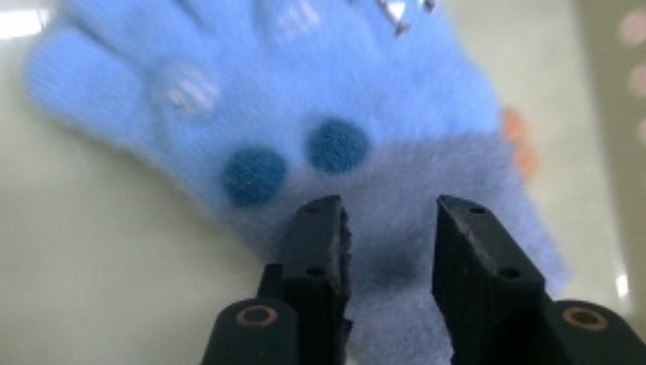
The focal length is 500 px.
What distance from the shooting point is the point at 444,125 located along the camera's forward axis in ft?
0.340

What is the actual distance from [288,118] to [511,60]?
0.093 m

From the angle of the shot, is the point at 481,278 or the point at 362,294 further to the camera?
the point at 362,294

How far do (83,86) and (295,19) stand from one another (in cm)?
4.1

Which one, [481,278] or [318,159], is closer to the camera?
[481,278]

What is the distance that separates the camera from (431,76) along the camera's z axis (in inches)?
4.09

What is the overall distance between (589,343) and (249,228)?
0.198 ft

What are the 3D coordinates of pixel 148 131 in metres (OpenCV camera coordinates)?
(-0.032, -0.009, 0.093)

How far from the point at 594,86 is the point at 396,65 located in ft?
0.290

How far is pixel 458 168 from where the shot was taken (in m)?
0.105

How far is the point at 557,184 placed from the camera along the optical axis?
0.161 meters

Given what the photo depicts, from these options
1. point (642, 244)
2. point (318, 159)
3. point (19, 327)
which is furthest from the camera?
point (642, 244)

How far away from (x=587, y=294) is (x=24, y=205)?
0.557 feet

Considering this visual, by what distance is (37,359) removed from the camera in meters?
0.123

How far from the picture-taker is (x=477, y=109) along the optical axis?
0.106 meters

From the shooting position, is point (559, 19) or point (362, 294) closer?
point (362, 294)

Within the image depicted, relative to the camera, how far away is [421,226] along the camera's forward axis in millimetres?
103

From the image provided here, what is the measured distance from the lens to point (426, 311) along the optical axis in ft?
0.333

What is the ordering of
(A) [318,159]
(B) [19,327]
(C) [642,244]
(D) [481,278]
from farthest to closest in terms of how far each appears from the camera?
(C) [642,244]
(B) [19,327]
(A) [318,159]
(D) [481,278]

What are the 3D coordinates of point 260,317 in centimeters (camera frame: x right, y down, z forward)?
(-0.9, 1.9, 6.9)

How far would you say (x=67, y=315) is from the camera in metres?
0.125

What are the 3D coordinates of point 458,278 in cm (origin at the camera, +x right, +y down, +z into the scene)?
(2.3, 1.6, 8.3)
